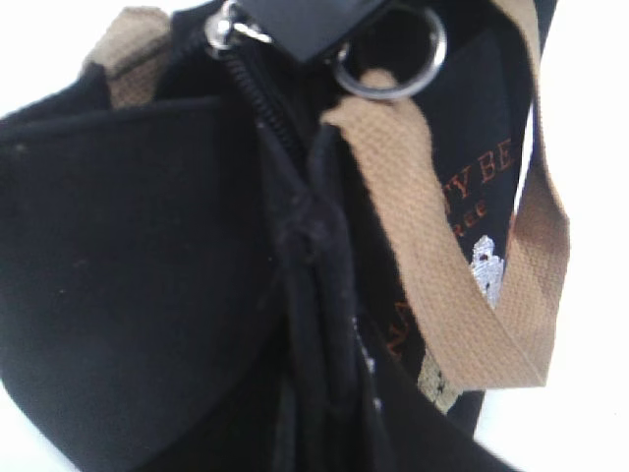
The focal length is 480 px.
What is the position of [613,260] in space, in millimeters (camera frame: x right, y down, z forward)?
(172, 23, 281)

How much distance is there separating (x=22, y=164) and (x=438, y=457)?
89 millimetres

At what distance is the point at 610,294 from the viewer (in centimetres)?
26.5

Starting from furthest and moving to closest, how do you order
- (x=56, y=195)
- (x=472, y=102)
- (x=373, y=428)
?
(x=472, y=102) > (x=56, y=195) > (x=373, y=428)

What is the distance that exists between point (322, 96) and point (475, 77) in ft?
0.314

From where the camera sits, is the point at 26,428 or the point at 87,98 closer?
the point at 87,98

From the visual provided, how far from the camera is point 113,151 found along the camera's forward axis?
0.101 metres

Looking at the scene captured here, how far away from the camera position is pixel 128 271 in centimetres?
11.6

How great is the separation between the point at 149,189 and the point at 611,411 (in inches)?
8.99

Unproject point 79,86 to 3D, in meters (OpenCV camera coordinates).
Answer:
(-0.049, -0.028, 0.101)

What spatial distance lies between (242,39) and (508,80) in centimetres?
12.7

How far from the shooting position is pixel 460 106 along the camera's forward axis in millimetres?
175

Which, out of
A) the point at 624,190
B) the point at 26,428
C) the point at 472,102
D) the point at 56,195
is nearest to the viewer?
the point at 56,195

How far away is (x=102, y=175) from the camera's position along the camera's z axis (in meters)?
0.102

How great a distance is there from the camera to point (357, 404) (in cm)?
8.4

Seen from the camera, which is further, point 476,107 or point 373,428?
point 476,107

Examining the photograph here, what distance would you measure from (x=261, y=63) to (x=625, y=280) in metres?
0.259

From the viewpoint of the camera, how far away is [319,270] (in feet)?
0.281

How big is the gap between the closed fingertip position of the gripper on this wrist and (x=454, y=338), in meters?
0.044

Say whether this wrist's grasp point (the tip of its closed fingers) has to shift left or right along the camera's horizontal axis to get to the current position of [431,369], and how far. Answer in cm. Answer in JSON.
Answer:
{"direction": "right", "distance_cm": 3.6}

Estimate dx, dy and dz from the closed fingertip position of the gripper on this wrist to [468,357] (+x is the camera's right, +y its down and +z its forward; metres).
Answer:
(0.043, 0.009, 0.024)

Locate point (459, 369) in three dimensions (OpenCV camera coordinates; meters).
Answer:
(0.043, 0.044, 0.145)

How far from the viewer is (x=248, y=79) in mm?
99

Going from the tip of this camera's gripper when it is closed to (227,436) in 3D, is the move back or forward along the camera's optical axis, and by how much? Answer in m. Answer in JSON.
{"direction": "back", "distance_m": 0.051}

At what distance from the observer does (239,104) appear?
0.349 ft

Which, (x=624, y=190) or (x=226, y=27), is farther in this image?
(x=624, y=190)

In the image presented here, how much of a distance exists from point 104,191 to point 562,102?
1.233 feet
